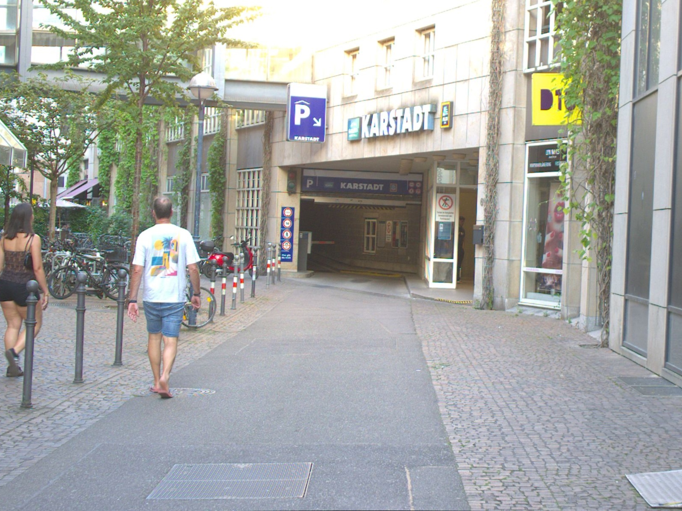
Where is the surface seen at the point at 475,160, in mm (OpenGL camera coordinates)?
(3239, 2285, -35147)

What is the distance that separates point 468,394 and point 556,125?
9.97 meters

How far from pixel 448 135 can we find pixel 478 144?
5.27 feet

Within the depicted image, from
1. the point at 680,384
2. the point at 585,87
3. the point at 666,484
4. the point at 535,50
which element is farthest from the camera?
the point at 535,50

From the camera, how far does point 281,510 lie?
7885 millimetres

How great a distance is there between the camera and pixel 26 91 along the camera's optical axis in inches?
1359

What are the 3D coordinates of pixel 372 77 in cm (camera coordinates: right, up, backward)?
(80, 448, -3701)

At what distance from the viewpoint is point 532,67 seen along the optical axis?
28262 millimetres

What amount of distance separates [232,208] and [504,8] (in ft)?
68.6

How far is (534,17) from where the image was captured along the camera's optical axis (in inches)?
1112

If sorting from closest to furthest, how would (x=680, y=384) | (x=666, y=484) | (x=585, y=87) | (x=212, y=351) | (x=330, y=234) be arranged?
1. (x=666, y=484)
2. (x=680, y=384)
3. (x=212, y=351)
4. (x=585, y=87)
5. (x=330, y=234)

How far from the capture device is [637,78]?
18.4 meters

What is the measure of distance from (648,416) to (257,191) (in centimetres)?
3621

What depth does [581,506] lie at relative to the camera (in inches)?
320

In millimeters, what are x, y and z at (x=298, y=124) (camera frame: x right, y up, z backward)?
(-1233, 3773, -42409)

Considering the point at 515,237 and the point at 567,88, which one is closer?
the point at 567,88

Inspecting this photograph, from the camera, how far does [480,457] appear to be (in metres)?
9.82

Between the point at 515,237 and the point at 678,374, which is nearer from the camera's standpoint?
the point at 678,374

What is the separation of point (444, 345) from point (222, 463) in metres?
10.0

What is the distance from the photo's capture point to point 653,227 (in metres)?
17.2

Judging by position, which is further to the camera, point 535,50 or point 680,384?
point 535,50

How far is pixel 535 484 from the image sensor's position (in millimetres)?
8933

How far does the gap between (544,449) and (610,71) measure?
10.3 m
